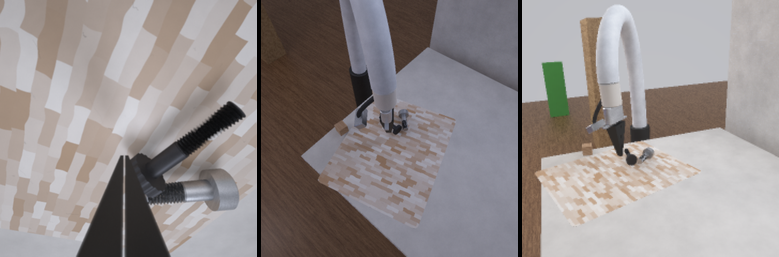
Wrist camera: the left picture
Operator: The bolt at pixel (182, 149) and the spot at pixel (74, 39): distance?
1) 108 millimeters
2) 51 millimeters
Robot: 1)
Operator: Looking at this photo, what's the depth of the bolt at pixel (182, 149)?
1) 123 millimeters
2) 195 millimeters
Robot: 1)
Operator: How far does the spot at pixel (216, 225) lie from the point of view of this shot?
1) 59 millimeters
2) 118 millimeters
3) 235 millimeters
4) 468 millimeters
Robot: 3)
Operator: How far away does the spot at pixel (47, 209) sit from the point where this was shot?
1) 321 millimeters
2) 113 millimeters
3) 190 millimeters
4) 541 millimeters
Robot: 3)
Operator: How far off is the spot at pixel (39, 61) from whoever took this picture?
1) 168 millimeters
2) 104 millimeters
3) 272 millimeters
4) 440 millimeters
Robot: 2)
